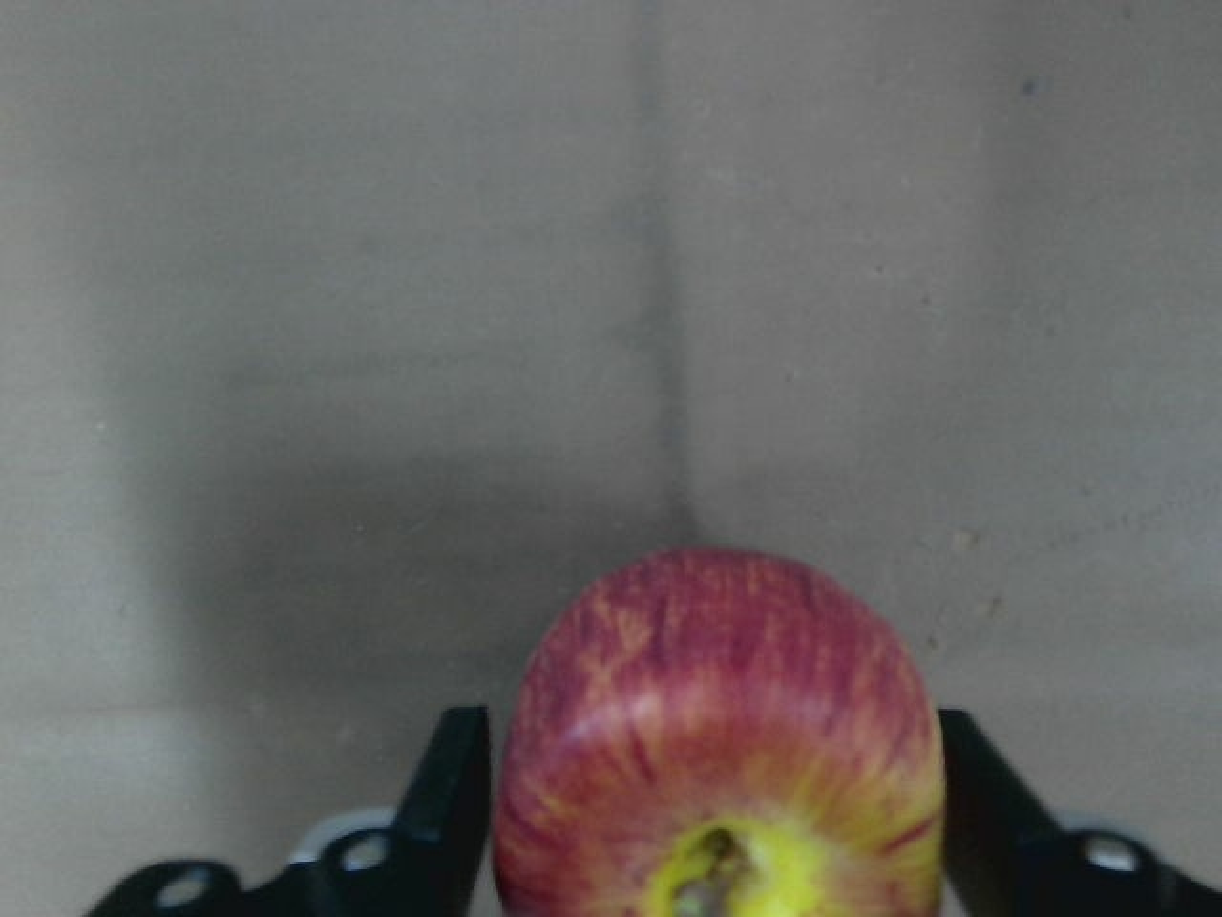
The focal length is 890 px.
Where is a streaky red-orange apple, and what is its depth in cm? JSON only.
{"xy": [715, 746], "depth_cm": 10.8}
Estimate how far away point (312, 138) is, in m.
0.15
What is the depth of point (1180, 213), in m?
0.15
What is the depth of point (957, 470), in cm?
16.2
